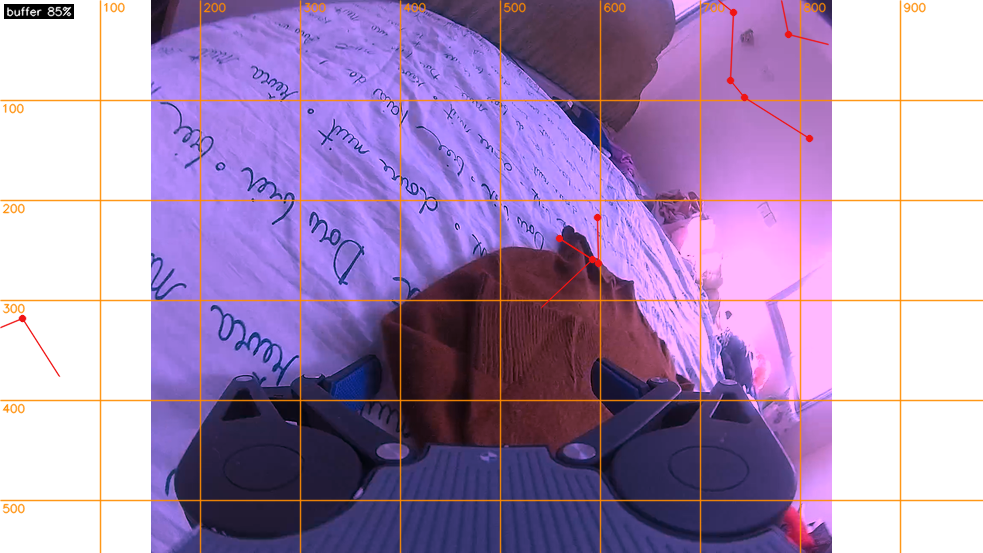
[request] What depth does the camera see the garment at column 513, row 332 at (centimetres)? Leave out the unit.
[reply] 20.2
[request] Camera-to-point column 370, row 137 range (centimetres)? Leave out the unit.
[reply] 18.7
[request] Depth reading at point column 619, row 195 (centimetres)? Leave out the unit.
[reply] 60.7
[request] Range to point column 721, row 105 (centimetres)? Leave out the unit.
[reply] 160.0
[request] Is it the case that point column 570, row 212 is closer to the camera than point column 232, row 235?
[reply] No.
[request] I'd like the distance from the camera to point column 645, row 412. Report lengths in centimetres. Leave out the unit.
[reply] 7.1
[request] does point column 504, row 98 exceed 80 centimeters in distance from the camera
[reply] No.
